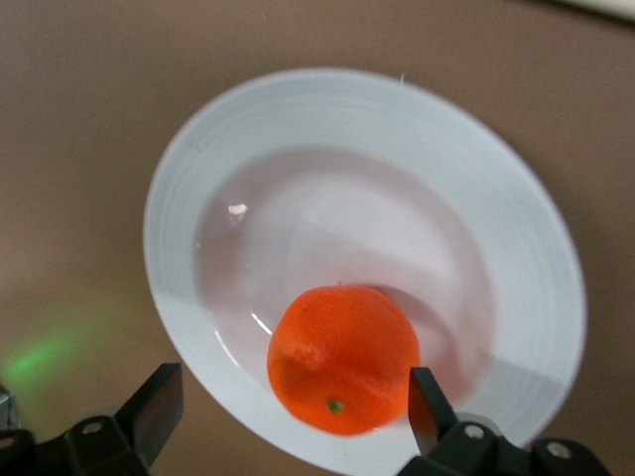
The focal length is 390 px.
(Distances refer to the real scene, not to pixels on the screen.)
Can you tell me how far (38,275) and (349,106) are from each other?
0.328m

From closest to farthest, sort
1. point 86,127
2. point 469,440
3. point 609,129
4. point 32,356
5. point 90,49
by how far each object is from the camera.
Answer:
1. point 469,440
2. point 609,129
3. point 90,49
4. point 86,127
5. point 32,356

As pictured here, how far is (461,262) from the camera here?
174 mm

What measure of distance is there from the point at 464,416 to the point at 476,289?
0.068 meters

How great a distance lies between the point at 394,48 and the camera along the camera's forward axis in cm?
16.6

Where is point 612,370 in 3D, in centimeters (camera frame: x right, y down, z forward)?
(13.3, 5.9, 17.4)

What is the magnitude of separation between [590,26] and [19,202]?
385mm

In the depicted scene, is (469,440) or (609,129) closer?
(469,440)

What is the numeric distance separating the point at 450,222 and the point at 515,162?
0.121 feet

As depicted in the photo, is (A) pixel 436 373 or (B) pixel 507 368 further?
(A) pixel 436 373

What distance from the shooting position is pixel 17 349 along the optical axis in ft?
1.319

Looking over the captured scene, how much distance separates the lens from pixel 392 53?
0.547 ft

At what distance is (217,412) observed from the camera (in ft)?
0.999

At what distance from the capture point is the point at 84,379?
36.9 centimetres

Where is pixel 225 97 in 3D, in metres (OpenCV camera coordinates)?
(-0.042, -0.063, 0.168)

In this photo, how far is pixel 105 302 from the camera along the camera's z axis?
312 mm

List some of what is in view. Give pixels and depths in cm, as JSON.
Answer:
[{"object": "plate", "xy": [237, 130], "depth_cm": 17.9}, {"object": "orange", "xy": [342, 360], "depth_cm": 15.4}]

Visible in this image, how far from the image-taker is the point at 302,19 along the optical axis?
17.6 centimetres
